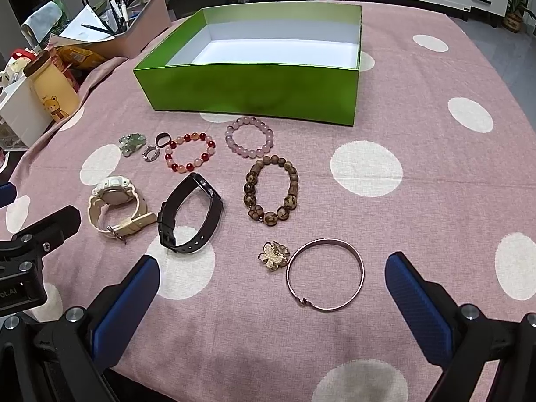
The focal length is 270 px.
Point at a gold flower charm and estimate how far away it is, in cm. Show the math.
Position in the image: (276, 254)
Opposite edges: (268, 268), (280, 244)
Size in pixels = √((280 - 268)² + (268 - 244)²) = 27 px
True size ≈ 2.2 cm
Distance from the camera = focal length · true size / size in pixels = 270 · 2.2 / 27 = 22.0 cm
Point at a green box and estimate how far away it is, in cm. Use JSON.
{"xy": [207, 53], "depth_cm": 42.8}
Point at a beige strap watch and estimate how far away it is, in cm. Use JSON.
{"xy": [115, 191], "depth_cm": 24.1}
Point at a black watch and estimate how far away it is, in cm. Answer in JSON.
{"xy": [168, 209], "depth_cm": 23.9}
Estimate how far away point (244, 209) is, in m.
0.244
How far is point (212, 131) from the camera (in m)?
0.310
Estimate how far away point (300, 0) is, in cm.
162.0
